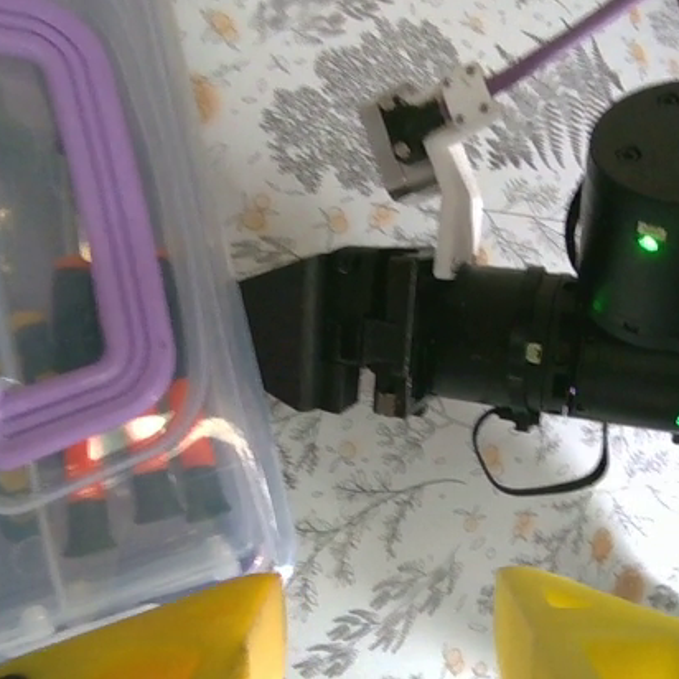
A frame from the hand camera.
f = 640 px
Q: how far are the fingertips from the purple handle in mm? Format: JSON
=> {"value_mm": 123}
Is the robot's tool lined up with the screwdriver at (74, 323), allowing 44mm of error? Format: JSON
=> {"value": false}
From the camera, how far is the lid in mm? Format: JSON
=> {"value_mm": 177}
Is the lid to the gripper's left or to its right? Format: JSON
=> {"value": "left"}
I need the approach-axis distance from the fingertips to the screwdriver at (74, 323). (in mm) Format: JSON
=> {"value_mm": 95}
